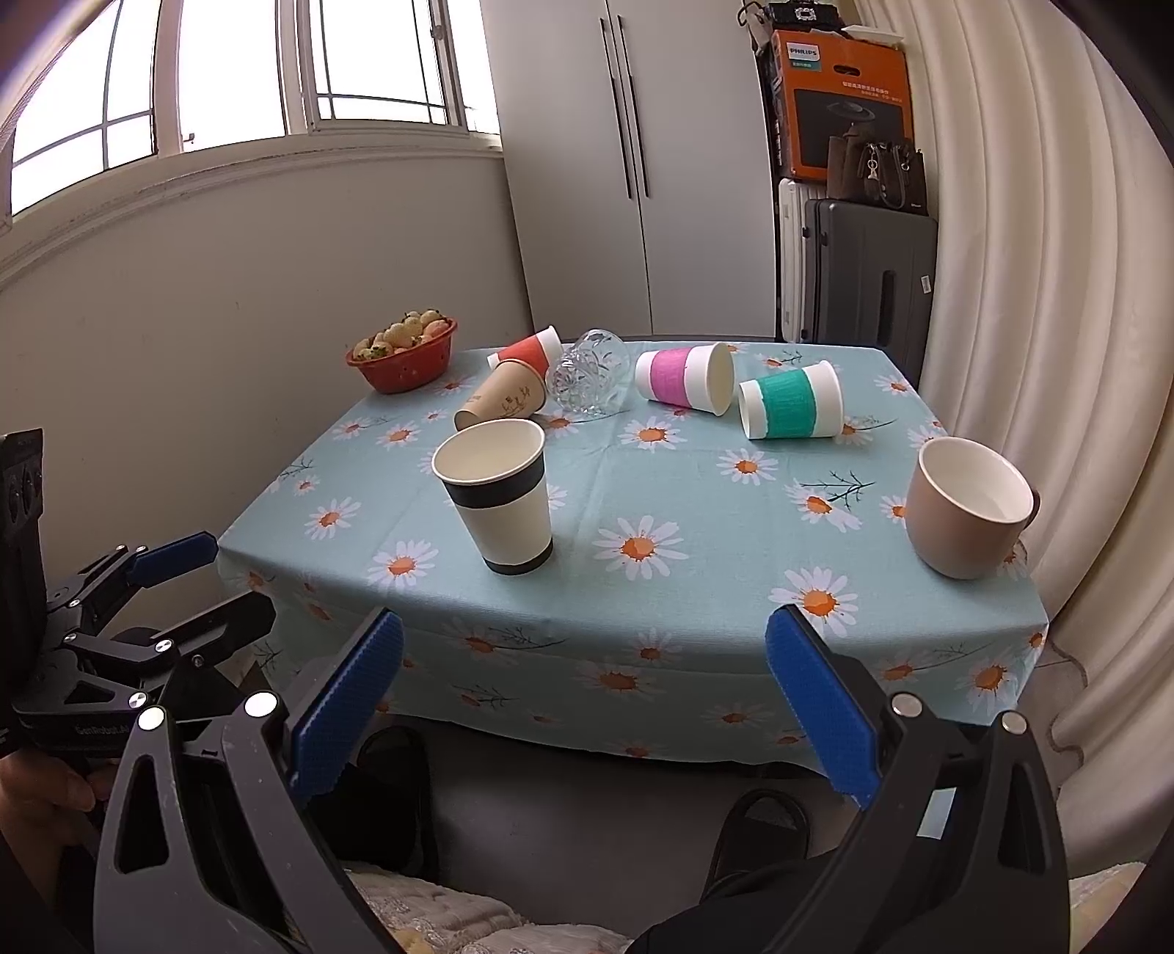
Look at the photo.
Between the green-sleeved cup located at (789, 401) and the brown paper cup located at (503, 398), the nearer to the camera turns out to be the green-sleeved cup.
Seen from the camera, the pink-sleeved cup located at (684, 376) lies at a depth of 0.435 meters.
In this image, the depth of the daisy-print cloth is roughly 0.354 meters.
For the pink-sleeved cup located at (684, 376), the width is 0.062 meters.
